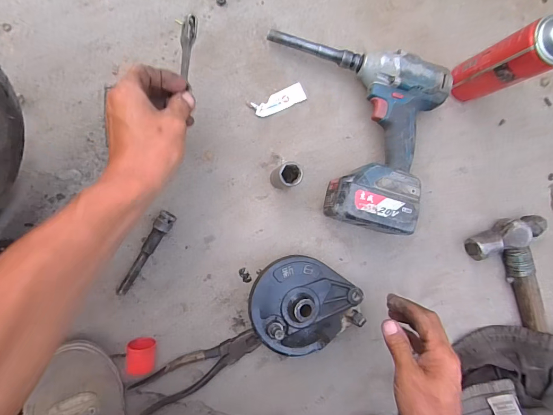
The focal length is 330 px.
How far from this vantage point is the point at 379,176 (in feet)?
1.367

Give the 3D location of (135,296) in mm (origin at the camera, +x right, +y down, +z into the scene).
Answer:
(-189, 119, 439)

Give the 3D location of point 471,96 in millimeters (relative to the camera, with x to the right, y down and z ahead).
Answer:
(287, -163, 483)

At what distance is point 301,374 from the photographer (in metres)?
0.477

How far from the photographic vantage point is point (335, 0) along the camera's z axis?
0.475 m

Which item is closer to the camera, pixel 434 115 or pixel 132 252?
pixel 132 252

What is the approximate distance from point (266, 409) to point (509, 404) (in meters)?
0.345

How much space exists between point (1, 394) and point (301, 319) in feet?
0.936

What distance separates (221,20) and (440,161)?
381mm

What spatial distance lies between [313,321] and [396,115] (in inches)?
11.68

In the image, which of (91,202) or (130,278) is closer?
(91,202)

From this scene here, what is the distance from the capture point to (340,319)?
0.448 m

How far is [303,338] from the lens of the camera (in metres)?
0.428

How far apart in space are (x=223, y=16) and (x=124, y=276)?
1.234 ft

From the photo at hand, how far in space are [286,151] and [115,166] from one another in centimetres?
24.5

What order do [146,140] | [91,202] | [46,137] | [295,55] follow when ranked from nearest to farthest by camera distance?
1. [91,202]
2. [146,140]
3. [46,137]
4. [295,55]

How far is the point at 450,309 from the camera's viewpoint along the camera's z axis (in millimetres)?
518

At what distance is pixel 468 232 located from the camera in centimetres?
51.9

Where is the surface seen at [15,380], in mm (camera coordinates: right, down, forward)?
(-168, 112, 212)

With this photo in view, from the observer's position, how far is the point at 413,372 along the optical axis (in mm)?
343

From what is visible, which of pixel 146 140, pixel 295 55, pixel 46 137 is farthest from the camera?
pixel 295 55

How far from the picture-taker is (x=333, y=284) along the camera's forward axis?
440 mm

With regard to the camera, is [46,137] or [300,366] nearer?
[46,137]
